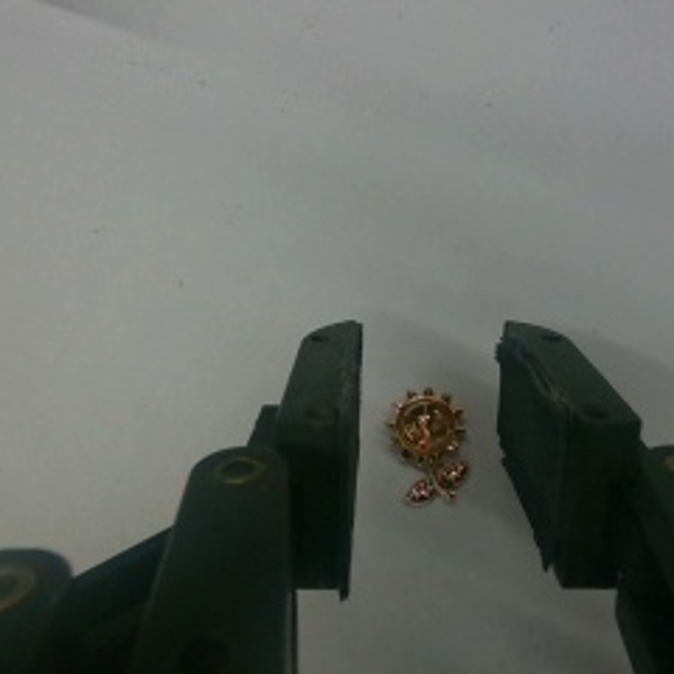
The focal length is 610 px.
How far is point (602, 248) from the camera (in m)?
0.124
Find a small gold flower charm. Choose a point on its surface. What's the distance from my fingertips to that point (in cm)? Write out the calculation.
Where the fingertips would meet: pixel (426, 372), depth ≈ 11.2 cm
Small gold flower charm: pixel (425, 428), depth ≈ 11.8 cm
Ahead = object depth − fingertip depth = 11.8 − 11.2 = 0.6 cm
Right of the fingertips ≈ 0.0 cm
Down from the fingertips ≈ 1.1 cm
Distance = √(ahead² + right² + down²) = √(0.6² + 0.0² + 1.1²) = 1.3 cm
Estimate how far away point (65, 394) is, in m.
0.133
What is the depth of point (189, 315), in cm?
13.4
